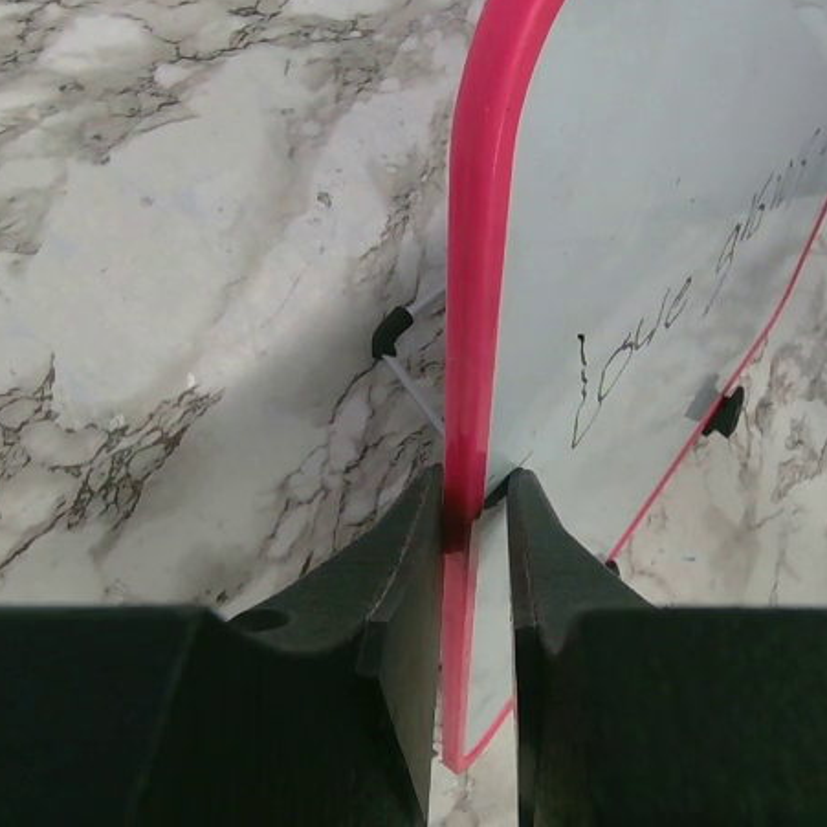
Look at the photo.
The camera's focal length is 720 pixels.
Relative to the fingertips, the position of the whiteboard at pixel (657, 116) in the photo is higher.
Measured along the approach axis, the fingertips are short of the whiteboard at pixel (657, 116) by 0.029 m.
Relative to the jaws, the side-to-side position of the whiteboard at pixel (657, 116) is 0.031 m to the right.
